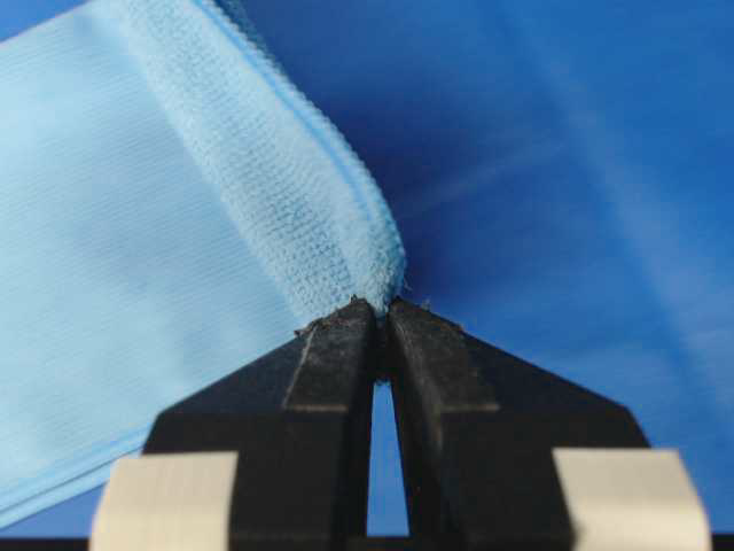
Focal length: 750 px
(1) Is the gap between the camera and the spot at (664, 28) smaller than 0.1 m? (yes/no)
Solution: no
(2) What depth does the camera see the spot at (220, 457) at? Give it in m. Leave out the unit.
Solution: 0.077
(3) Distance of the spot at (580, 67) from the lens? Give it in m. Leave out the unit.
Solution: 0.242
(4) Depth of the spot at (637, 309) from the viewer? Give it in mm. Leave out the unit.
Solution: 234
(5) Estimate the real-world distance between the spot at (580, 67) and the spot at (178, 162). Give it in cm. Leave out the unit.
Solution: 13.2
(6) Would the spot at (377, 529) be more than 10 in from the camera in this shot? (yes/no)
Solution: no
